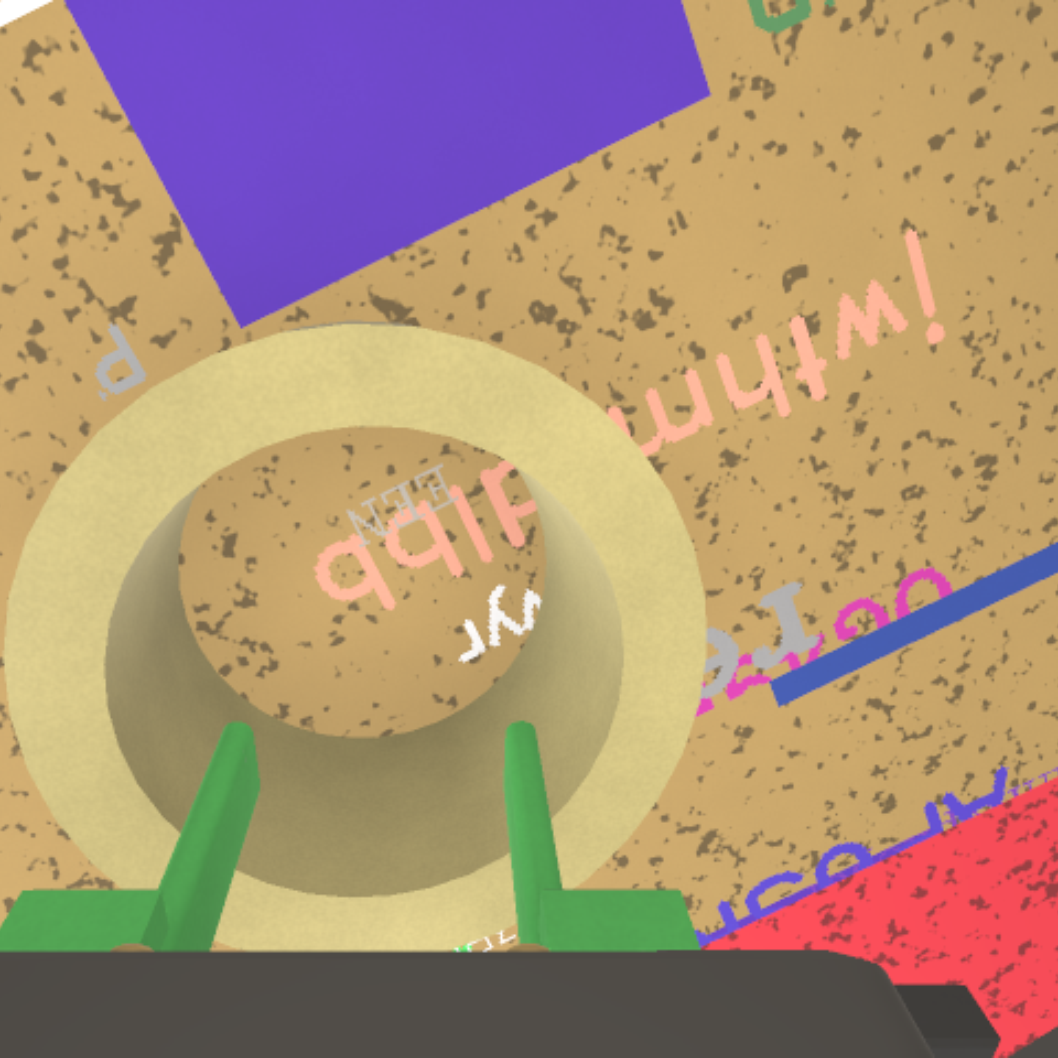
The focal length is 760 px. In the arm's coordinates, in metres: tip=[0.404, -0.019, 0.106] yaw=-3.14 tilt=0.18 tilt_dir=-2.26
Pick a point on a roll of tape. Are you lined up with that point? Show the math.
Roll of tape: pixel (329, 799)
Where the gripper would land: (372, 633)
Error right in the image ≈ -0.009 m
Error up in the image ≈ -0.024 m
Image right, in the arm's axes = (cos(yaw), sin(yaw)) = (cos(-3.14), sin(-3.14)) = (-1.000, -0.002)
Image up, in the arm's axes = (-sin(yaw), cos(yaw)) = (0.002, -1.000)
Move = error right × image right + error up × image up = -0.009 × (-1.000, -0.002) + (-0.024) × (0.002, -1.000) = (0.009, 0.024) m
Goal = tip + move = (0.404, -0.019) + (0.009, 0.024) = (0.413, 0.005) m
Length of the move = √(0.009² + 0.024²) = 0.026 m
Lined up (within 0.02 m)? 0.026 ≥ 0.02, so no
